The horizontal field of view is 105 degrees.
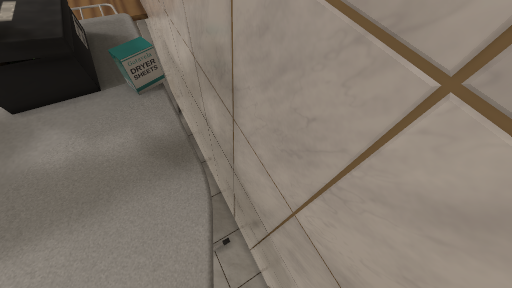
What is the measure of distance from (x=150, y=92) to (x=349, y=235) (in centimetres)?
57.3

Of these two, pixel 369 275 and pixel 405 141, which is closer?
pixel 405 141

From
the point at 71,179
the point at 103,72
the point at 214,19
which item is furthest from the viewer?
the point at 103,72

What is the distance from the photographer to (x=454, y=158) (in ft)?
0.289

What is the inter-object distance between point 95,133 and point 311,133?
1.704 ft

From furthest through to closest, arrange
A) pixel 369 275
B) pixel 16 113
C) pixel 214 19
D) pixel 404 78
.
1. pixel 16 113
2. pixel 214 19
3. pixel 369 275
4. pixel 404 78

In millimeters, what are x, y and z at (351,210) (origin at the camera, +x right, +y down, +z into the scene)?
(81, 57, 168)

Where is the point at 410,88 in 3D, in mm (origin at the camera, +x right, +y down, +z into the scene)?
(72, -26, 92)

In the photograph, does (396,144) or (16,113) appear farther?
(16,113)

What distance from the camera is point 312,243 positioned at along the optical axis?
27.6 centimetres

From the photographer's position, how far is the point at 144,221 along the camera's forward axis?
379 mm

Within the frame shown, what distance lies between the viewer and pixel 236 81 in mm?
282

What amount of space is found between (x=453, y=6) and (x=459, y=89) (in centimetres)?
3.0

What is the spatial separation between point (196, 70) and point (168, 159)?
229mm

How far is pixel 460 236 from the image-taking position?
0.099m

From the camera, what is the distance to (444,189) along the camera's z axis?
3.81 inches

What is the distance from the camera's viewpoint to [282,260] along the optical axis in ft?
1.598

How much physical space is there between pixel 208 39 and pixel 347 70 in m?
0.269

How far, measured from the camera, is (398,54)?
92 mm

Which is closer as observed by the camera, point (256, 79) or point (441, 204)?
point (441, 204)

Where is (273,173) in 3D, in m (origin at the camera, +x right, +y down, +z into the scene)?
(0.027, 0.045, 0.299)

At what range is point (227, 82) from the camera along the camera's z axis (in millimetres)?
319

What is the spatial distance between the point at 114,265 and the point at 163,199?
127 mm
